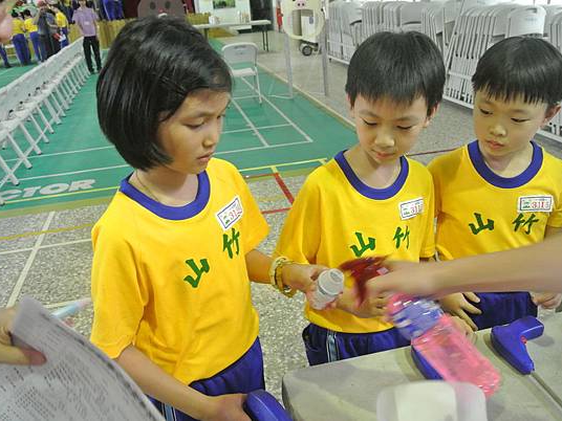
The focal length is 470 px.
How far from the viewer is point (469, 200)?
1.32 meters

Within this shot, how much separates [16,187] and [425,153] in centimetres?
356

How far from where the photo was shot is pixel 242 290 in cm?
110

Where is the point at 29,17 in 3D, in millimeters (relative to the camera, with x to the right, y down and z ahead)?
(-6923, -5333, 12824)

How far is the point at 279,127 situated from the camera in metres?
5.32

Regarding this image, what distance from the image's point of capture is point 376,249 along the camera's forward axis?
1193mm

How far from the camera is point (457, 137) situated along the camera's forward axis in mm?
4429

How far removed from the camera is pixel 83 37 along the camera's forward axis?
10.2 meters

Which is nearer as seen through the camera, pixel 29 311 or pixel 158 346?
pixel 29 311

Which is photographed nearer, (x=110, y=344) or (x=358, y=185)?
(x=110, y=344)

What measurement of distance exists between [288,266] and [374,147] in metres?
0.35

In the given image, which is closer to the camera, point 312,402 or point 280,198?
point 312,402

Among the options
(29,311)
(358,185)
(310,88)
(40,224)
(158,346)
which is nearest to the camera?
(29,311)

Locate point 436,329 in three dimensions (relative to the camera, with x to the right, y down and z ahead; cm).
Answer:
(29, 22, 88)

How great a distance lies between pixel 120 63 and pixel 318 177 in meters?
0.54

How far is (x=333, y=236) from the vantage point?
1194mm

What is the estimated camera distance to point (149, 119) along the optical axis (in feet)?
2.85

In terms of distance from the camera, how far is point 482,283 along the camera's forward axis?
2.54 ft

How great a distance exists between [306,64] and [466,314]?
8.57 meters

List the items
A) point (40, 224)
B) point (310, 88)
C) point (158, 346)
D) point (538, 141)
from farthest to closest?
1. point (310, 88)
2. point (538, 141)
3. point (40, 224)
4. point (158, 346)

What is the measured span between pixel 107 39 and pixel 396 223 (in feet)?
50.5

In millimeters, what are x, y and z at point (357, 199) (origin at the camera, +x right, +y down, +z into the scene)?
(189, -27, 1173)

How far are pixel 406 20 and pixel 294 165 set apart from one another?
3984 mm
